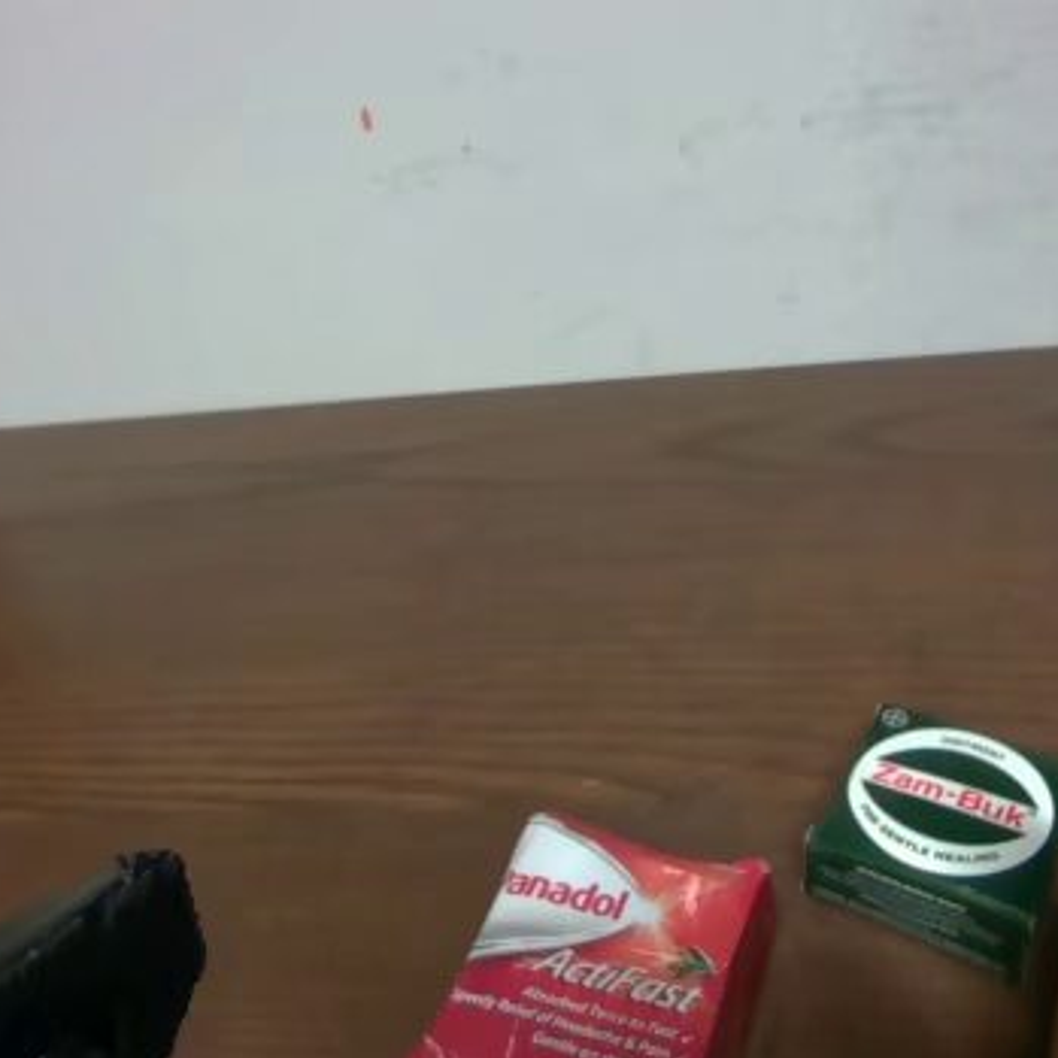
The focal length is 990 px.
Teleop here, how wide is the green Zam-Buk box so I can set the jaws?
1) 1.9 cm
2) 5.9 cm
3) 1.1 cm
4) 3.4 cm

2

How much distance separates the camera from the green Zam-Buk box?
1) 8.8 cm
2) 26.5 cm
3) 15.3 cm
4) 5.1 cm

2

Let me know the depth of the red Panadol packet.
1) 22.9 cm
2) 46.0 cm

1

